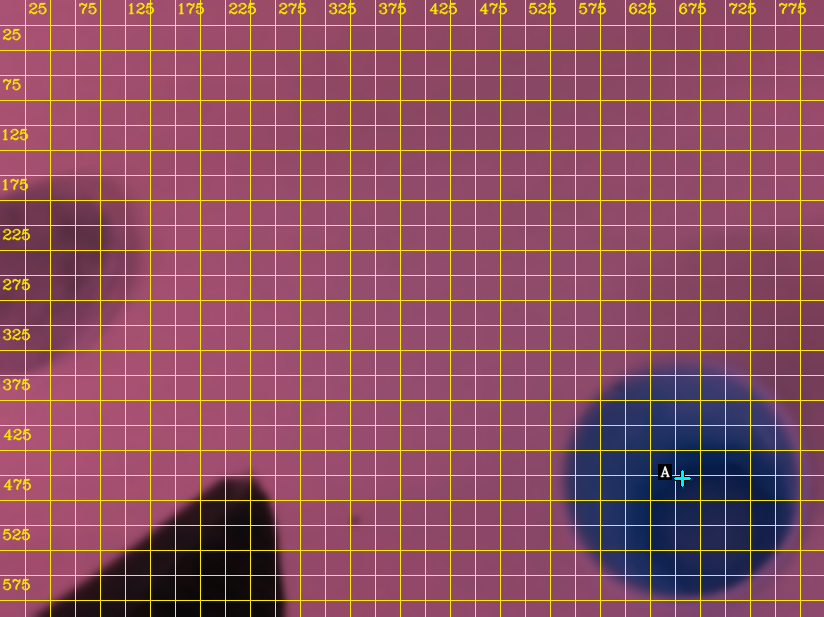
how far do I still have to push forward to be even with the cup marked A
22.8 centimeters.
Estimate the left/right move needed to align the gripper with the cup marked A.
3.5 centimeters right.
